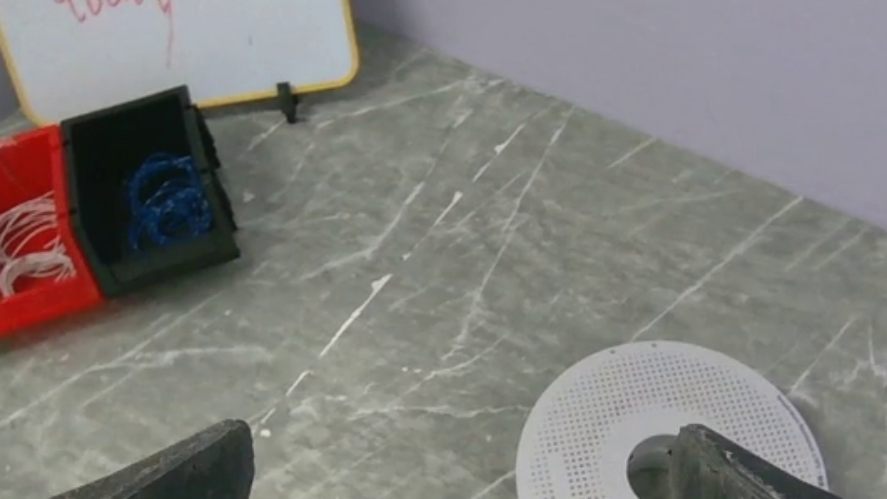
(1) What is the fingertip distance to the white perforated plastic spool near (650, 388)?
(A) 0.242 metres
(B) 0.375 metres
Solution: B
